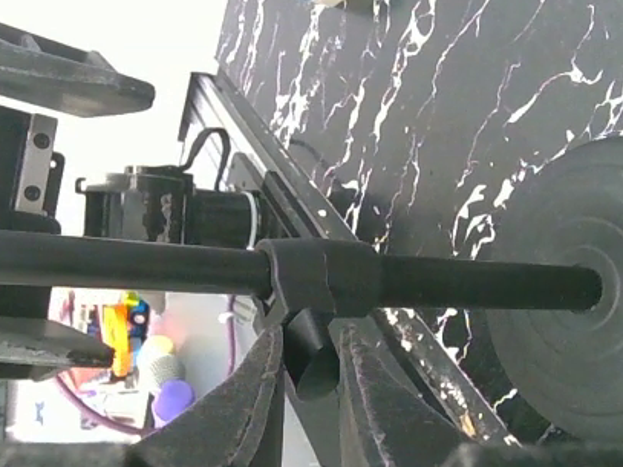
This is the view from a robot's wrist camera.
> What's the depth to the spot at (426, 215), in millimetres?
About 338 millimetres
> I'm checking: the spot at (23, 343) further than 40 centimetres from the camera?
Nope
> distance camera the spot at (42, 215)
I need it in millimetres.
About 227 millimetres
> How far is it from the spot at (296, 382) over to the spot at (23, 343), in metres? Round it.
About 0.08 metres
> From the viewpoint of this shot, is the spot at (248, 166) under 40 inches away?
Yep
